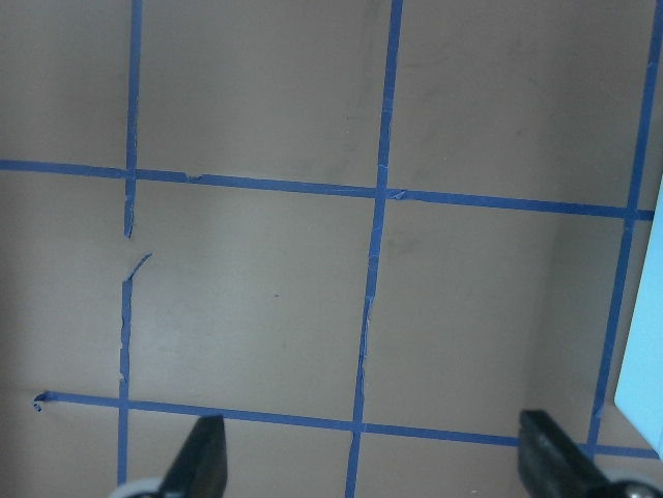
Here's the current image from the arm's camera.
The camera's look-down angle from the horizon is 82 degrees.
